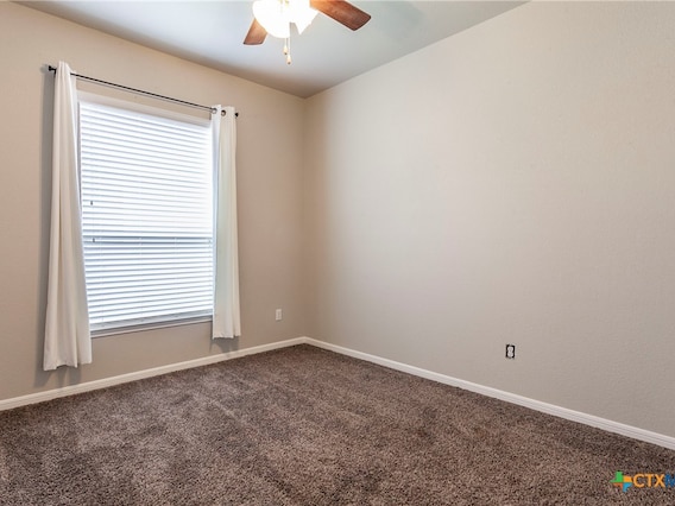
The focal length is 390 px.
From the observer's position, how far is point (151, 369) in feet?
10.9

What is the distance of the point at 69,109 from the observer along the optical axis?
2.76 meters

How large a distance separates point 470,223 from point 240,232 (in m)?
2.15

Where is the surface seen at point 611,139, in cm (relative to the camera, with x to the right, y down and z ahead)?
(162, -67, 235)

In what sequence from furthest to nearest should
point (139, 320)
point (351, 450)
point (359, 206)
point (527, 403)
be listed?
point (359, 206) → point (139, 320) → point (527, 403) → point (351, 450)

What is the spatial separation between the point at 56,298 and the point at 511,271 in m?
3.19

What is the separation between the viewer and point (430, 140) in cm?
325

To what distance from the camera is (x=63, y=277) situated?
276 cm

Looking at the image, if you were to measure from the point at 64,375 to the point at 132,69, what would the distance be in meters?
2.44

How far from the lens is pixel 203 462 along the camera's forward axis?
2.02 meters

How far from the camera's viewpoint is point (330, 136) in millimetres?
4121

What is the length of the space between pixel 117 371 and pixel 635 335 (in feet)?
11.9

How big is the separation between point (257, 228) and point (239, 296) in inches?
28.0

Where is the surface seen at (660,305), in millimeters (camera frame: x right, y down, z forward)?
(1786, 293, 2204)

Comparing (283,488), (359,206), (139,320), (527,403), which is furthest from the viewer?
(359,206)

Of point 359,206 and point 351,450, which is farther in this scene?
point 359,206

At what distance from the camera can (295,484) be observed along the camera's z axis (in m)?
1.84

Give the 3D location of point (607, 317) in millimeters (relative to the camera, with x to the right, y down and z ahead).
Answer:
(1621, 389, 2384)

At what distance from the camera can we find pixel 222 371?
3458 millimetres

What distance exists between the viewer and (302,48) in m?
3.22

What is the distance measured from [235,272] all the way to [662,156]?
10.5 ft

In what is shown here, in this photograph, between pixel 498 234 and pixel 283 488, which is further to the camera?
pixel 498 234
